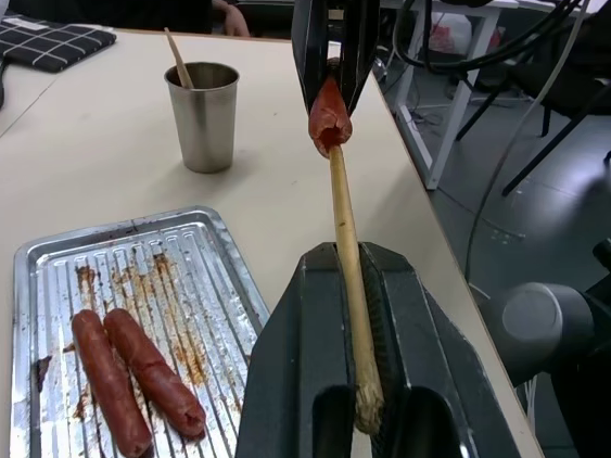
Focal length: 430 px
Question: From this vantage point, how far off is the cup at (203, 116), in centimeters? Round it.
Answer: Looks like 37cm.

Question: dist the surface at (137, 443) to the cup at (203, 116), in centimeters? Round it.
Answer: It's about 26cm.

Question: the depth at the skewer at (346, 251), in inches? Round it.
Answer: Around 4in.

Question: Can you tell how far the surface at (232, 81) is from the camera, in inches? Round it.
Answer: Estimated at 15in.

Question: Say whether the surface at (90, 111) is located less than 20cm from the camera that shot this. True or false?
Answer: false

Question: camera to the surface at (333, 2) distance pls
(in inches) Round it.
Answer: 7in from the camera.

